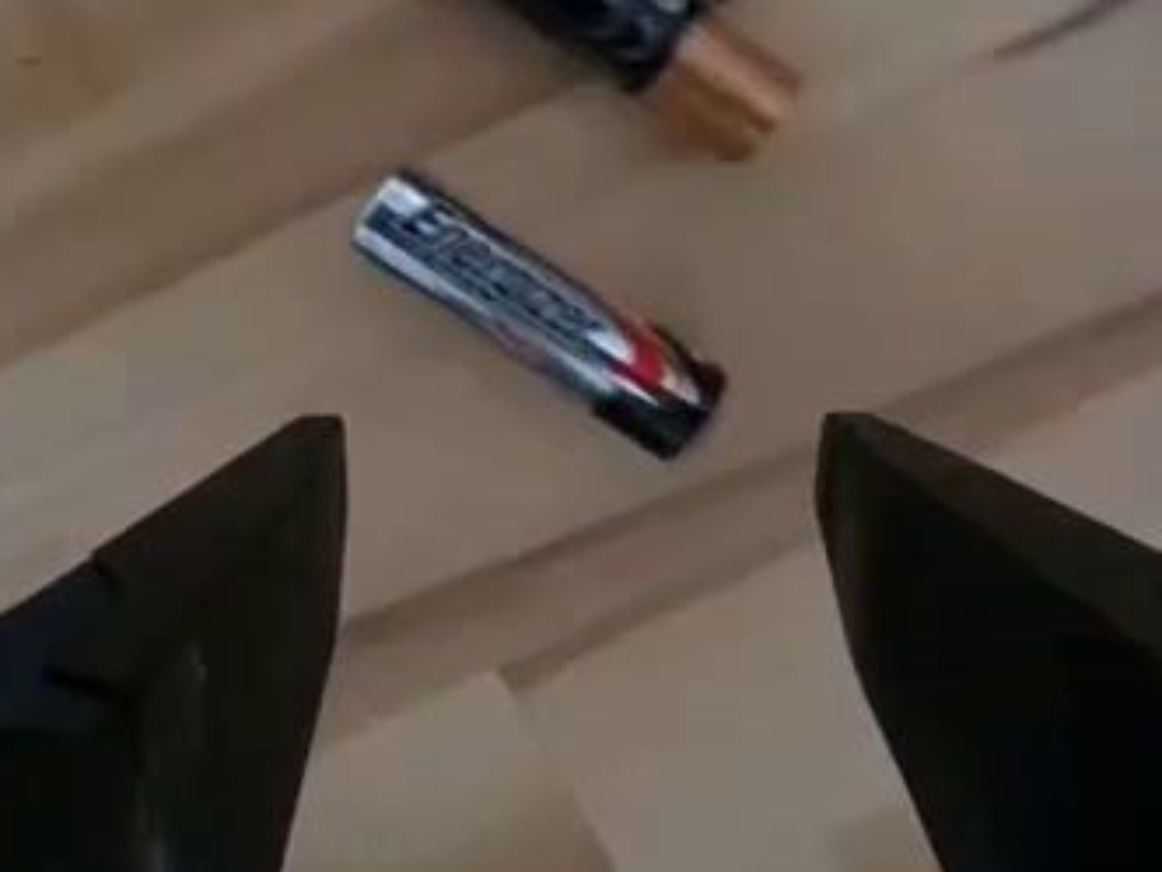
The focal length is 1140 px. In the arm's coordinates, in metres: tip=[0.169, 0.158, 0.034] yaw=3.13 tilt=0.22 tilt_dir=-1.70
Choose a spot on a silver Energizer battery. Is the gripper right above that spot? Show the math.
Silver Energizer battery: pixel (582, 341)
Spot straight below the gripper: (546, 393)
Gap right in the image ~ 0.004 m
Gap up in the image ~ 0.007 m
Image right, in the arm's axes = (cos(yaw), sin(yaw)) = (cos(3.13), sin(3.13)) = (-1.000, 0.012)
Image up, in the arm's axes = (-sin(yaw), cos(yaw)) = (-0.012, -1.000)
Move = gap right * image right + gap up * image up = 0.004 * (-1.000, 0.012) + 0.007 * (-0.012, -1.000) = (-0.004, -0.007) m
Goal = tip + move = (0.169, 0.158) + (-0.004, -0.007) = (0.165, 0.151) m
Distance to move = sqrt((-0.004)**2 + (-0.007)**2) = 0.008 m
Lined up (within 0.02 m)? 0.008 < 0.02, so yes
